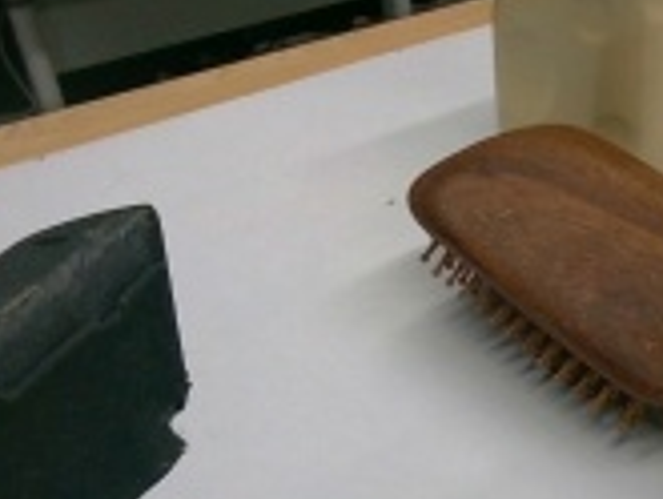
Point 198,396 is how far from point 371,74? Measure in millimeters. ~265 millimeters
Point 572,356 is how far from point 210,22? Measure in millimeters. ~1714 millimeters
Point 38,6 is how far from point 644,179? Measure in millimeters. ~1605 millimeters
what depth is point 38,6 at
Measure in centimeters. ~170.1 centimeters
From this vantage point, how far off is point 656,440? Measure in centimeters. ~23.7 centimeters
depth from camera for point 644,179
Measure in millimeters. ~269 millimeters
